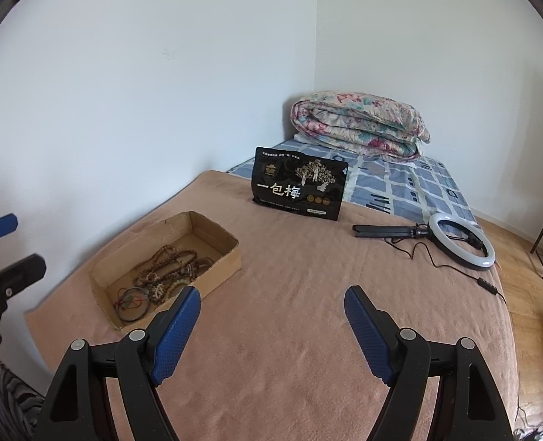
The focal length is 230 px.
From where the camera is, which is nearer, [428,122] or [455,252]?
[455,252]

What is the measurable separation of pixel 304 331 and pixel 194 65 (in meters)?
0.74

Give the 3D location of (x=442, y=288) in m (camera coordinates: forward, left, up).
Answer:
(0.367, -0.364, -0.140)

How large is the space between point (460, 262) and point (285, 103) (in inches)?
43.75

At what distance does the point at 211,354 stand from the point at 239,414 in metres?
0.10

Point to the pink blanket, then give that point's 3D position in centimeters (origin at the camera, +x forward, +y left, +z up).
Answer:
[314,278], at (40.6, -7.9, -10.6)

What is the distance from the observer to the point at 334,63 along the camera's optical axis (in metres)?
1.27

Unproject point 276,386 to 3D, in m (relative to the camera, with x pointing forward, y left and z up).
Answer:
(0.242, -0.006, -0.218)

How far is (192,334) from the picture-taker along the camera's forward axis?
304mm

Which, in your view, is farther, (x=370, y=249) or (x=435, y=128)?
(x=435, y=128)

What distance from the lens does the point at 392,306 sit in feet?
1.13

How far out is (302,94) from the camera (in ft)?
4.26

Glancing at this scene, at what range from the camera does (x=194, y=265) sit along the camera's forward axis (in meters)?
0.41

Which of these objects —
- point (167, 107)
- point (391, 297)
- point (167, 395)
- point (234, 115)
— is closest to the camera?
point (167, 395)

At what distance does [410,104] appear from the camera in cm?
118.2

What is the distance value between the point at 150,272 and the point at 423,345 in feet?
1.46

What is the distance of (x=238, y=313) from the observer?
0.34 meters

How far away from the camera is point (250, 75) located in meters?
0.80

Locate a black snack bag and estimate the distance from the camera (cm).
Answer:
[301,183], 55.6 cm
